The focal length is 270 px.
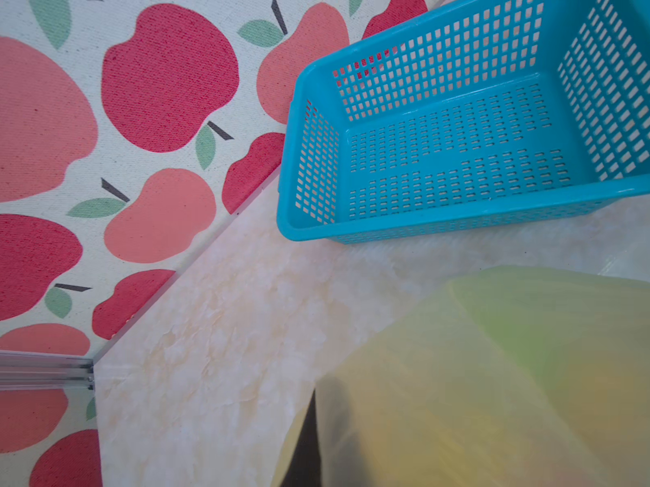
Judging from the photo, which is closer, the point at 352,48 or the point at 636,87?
the point at 636,87

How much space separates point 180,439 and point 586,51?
0.653 meters

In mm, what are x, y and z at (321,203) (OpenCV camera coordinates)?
(-4, -51, 369)

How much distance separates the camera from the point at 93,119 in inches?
13.69

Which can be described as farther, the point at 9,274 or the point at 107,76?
the point at 9,274

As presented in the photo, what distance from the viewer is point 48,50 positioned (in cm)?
29.5

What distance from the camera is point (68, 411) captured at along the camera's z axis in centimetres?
50.1

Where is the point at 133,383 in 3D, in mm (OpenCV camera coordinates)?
(-313, 215, 456)

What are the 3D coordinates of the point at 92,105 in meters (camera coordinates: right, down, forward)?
(-0.287, -0.160, 0.339)

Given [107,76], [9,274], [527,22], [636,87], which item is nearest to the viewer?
[636,87]

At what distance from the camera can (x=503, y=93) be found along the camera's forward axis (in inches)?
14.10

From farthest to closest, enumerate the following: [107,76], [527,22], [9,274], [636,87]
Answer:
[9,274] → [107,76] → [527,22] → [636,87]

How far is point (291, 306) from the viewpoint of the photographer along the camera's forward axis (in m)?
0.383

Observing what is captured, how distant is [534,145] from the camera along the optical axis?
317 millimetres

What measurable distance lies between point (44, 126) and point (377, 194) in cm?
41.7

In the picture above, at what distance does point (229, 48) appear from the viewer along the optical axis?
1.250 ft

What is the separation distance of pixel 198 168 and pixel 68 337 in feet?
1.243

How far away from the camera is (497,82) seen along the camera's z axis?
36.1 cm

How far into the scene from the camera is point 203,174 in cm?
46.4

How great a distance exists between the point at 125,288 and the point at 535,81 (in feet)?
2.340

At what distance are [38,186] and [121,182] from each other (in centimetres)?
8.6

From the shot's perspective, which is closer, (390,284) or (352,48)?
(390,284)

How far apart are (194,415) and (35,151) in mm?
373
